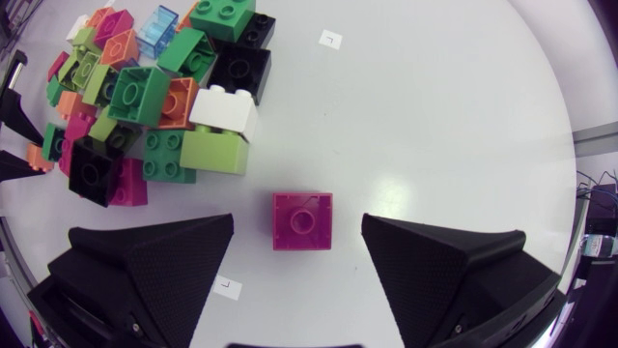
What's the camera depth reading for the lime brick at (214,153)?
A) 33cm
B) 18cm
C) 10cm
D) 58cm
C) 10cm
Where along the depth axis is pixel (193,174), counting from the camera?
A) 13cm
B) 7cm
A) 13cm
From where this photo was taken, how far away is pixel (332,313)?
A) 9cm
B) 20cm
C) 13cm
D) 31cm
C) 13cm
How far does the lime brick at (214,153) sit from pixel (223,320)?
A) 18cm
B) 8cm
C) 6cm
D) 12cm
D) 12cm
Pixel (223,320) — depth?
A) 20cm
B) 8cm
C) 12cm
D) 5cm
C) 12cm
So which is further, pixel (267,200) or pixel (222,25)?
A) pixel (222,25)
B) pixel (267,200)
B) pixel (267,200)
